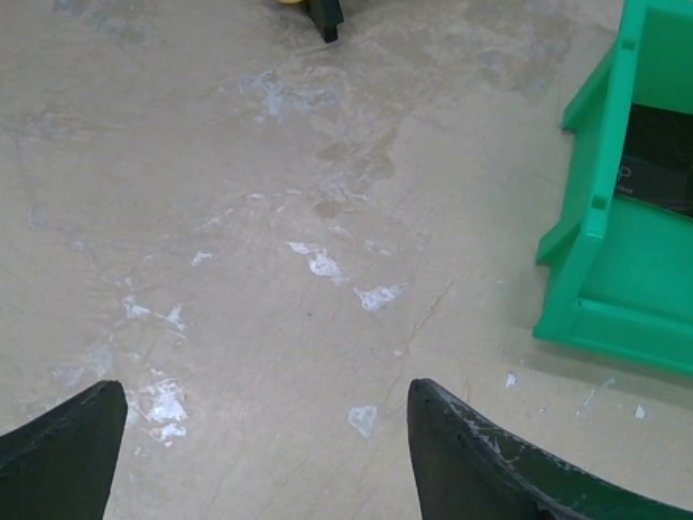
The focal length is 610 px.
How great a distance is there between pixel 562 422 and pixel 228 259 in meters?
0.21

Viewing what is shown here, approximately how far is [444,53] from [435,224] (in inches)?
4.71

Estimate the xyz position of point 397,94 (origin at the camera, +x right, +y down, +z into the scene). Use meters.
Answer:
(0.032, -0.105, 0.396)

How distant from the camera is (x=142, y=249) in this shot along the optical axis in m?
0.36

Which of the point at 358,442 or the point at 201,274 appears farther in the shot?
the point at 201,274

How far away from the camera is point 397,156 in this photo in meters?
0.38

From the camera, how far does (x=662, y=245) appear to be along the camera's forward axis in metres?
0.37

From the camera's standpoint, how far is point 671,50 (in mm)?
350

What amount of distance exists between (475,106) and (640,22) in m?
0.10

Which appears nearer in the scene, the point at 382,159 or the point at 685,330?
the point at 685,330

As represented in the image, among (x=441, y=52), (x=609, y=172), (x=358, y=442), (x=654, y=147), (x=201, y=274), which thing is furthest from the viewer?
(x=441, y=52)

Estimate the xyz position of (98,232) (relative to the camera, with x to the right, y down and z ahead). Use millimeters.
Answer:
(-151, -17, 360)

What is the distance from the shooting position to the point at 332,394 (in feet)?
1.10

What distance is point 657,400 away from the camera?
0.34 metres

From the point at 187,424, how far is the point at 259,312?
75 mm

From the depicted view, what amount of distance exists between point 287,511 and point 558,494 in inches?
10.41

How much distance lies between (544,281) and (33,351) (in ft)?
0.98

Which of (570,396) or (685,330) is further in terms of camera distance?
(570,396)

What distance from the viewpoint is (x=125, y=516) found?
1.019 feet

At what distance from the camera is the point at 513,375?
1.124 ft

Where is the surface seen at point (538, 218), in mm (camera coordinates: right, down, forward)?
(114, -24, 373)

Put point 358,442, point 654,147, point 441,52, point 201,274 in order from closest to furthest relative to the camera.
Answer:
point 358,442 < point 201,274 < point 654,147 < point 441,52

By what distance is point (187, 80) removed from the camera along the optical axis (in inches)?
15.56
